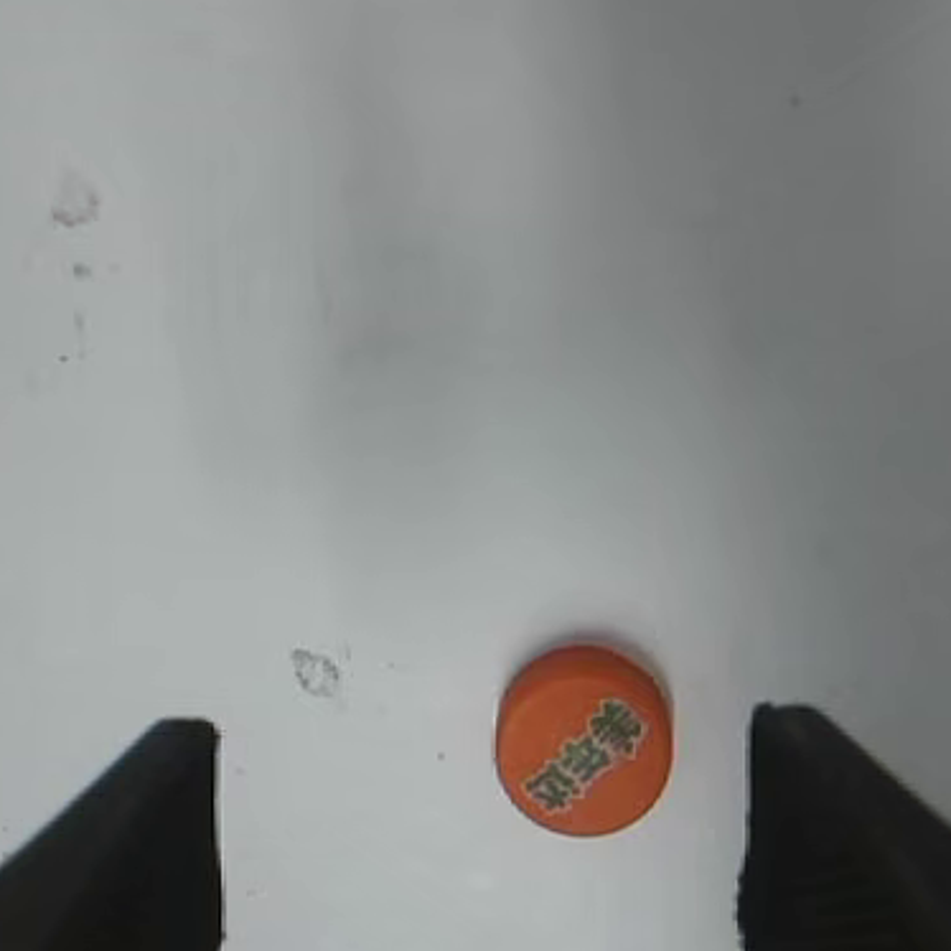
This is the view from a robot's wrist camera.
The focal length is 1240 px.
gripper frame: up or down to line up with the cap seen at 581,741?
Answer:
Down.
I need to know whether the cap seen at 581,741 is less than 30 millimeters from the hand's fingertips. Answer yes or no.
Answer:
No.
